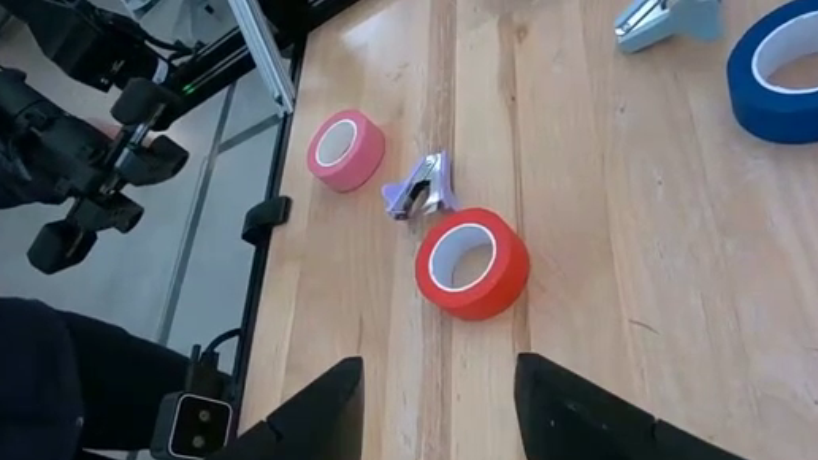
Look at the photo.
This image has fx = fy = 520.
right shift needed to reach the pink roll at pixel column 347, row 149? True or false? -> false
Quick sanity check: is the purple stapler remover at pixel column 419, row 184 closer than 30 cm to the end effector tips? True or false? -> true
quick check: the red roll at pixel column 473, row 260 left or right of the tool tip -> right
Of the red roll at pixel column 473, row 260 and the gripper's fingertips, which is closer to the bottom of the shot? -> the gripper's fingertips
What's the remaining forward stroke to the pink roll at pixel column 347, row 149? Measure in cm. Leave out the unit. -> 31.2
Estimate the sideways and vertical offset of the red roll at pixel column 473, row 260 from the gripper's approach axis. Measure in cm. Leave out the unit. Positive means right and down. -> (3.8, 3.4)
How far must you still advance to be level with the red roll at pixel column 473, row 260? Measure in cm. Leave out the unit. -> 18.9
